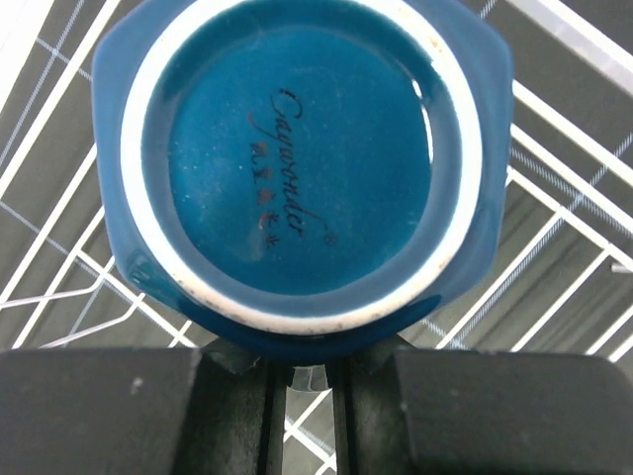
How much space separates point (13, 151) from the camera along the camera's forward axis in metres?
0.254

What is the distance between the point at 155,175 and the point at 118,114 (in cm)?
1.3

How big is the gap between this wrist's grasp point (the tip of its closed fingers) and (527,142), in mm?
155

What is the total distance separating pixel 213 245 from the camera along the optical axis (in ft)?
0.246

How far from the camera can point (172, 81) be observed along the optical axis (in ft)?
0.235

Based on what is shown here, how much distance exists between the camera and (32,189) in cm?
25.5

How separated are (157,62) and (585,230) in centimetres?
23.3

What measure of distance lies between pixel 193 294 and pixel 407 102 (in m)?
0.054

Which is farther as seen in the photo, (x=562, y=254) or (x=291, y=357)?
(x=562, y=254)

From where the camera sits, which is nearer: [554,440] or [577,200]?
[554,440]

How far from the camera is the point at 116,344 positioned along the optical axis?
261 mm

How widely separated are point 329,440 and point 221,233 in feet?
0.137

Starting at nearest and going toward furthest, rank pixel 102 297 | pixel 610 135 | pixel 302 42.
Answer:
pixel 302 42
pixel 610 135
pixel 102 297

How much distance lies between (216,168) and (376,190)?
0.031 metres

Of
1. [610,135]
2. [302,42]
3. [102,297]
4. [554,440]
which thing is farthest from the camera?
[102,297]

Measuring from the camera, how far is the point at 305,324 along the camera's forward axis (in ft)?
0.236

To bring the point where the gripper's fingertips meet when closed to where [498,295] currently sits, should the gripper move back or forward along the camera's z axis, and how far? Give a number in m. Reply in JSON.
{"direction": "forward", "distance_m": 0.076}

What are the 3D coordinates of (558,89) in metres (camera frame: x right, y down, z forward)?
(0.132, -0.082, 0.211)

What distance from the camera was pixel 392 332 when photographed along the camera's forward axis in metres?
0.078

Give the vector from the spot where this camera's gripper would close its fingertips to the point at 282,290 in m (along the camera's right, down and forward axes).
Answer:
(-0.003, -0.008, -0.074)

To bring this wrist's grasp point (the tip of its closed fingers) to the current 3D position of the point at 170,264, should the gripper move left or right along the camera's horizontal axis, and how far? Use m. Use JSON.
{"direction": "left", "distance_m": 0.024}

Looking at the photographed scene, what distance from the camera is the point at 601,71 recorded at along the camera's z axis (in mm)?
207

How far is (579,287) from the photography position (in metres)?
0.220

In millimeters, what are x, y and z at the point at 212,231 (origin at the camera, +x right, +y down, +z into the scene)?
(-20, -2, 75)

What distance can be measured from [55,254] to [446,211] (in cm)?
27.2

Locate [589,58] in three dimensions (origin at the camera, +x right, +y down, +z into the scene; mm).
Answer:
(147, -98, 207)

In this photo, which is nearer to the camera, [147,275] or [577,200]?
[147,275]
